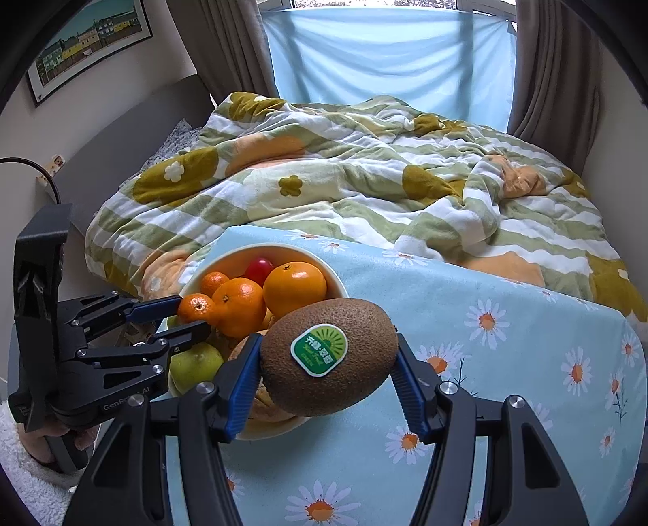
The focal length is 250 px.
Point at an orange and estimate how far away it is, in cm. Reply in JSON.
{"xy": [295, 285], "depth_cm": 21.1}
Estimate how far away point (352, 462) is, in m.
0.168
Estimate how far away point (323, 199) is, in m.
0.632
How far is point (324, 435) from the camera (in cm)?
18.5
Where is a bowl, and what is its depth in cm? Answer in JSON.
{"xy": [233, 264], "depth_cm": 27.3}
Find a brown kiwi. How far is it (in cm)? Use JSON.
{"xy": [300, 393], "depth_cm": 8.8}
